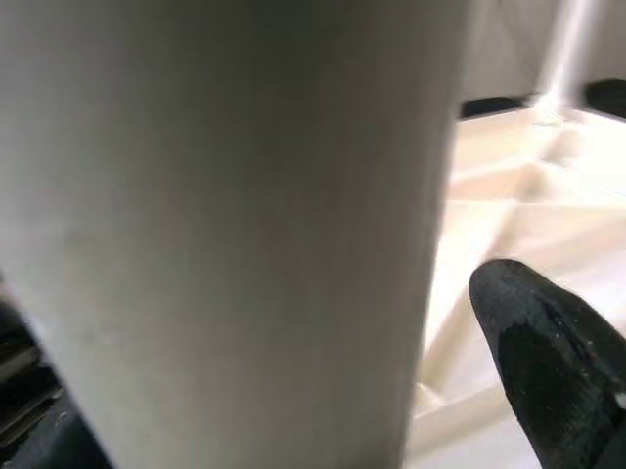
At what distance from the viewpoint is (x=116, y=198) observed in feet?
0.23

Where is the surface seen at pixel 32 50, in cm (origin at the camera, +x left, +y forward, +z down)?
(4.9, 6.8, -3.2)

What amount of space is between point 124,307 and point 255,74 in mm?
47

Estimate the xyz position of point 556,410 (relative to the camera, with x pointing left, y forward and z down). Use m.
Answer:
(-0.041, 0.066, 0.030)

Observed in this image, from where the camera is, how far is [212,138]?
0.07m

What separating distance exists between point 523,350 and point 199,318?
0.06m

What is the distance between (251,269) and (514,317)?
0.164 ft

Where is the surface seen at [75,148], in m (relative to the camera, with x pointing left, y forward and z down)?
(0.043, 0.072, -0.015)

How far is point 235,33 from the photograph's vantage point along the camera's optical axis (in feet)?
0.23

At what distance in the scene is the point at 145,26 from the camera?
0.216ft

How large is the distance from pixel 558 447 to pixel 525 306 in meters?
0.02

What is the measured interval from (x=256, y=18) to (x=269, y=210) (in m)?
0.03

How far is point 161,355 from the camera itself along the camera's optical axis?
0.206 feet

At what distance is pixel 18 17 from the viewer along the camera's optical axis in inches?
2.61

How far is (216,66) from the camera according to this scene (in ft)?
0.23

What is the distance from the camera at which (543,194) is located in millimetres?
297

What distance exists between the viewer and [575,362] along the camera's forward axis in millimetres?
64
